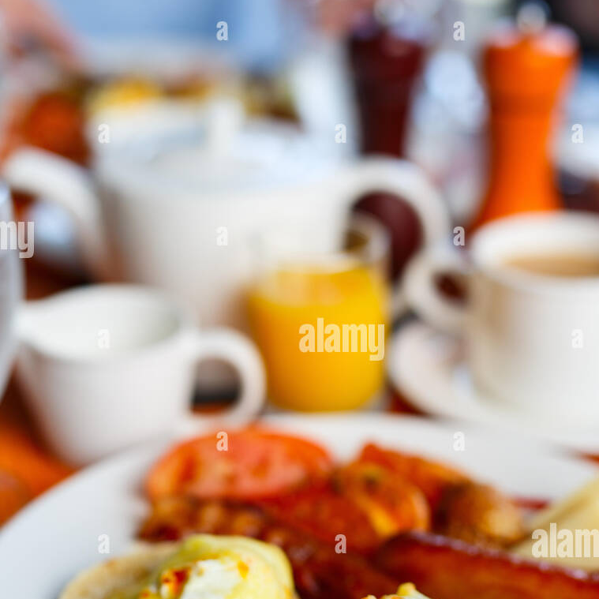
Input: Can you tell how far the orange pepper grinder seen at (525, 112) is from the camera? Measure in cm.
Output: About 77.2 centimeters
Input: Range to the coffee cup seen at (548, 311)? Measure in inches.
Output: About 25.9 inches
